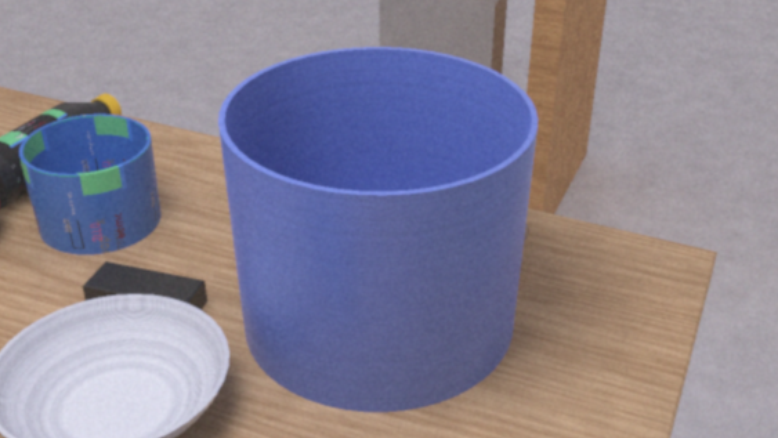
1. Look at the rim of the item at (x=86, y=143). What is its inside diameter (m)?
~0.10 m
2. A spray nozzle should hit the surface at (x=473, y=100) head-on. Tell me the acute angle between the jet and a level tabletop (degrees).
~1°
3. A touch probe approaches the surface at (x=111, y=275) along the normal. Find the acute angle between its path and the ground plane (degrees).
~90°
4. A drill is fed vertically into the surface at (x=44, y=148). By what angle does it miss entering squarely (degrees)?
~89°
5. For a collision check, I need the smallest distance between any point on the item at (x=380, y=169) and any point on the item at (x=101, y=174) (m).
~0.12 m
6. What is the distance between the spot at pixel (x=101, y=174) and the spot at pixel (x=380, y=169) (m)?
~0.23 m
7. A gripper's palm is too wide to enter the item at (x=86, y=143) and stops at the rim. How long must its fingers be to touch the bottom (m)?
~0.07 m
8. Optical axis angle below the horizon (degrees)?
~34°
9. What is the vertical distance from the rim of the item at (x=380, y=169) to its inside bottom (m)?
~0.18 m
